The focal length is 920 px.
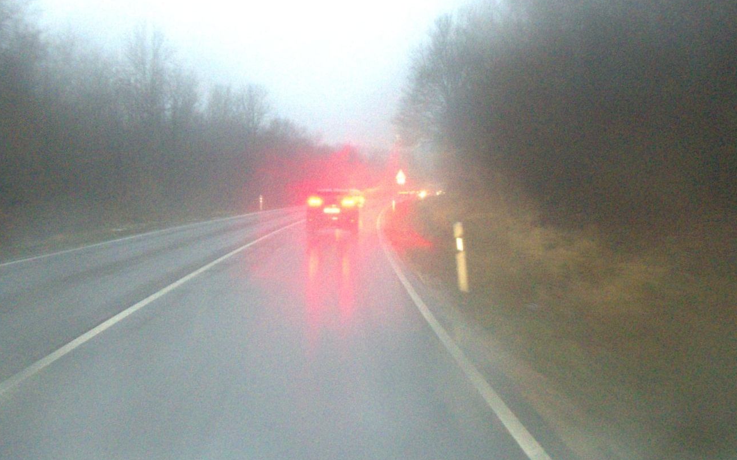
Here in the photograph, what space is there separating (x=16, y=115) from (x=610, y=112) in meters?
21.2

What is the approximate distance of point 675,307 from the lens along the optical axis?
12.3 m

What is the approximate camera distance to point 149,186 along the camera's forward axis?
5182 cm

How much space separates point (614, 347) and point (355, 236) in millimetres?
19575

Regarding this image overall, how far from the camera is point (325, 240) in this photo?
98.1 feet

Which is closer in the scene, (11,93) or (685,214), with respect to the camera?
(685,214)

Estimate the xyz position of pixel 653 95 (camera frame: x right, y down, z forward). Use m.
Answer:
(5.51, -2.48, 17.90)

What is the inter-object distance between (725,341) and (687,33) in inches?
232

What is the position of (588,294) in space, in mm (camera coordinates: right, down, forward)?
(3370, 927, 14284)

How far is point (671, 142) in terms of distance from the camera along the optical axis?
16903 millimetres

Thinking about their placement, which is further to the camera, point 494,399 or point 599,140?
point 599,140

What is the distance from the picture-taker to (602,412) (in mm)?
6959

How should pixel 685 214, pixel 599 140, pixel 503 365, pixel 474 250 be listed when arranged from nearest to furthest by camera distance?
pixel 503 365, pixel 474 250, pixel 685 214, pixel 599 140

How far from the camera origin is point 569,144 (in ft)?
84.5

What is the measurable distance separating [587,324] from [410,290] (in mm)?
3984

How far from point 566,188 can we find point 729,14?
72.3ft

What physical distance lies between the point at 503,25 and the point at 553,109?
403 centimetres

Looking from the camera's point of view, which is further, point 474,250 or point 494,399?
point 474,250

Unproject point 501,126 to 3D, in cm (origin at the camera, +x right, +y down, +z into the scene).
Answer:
(505, -378, 3503)

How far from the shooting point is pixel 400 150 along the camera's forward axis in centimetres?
7823

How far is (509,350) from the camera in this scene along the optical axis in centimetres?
957

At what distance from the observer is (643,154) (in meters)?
19.1

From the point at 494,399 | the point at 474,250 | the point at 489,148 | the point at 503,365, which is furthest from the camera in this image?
the point at 489,148
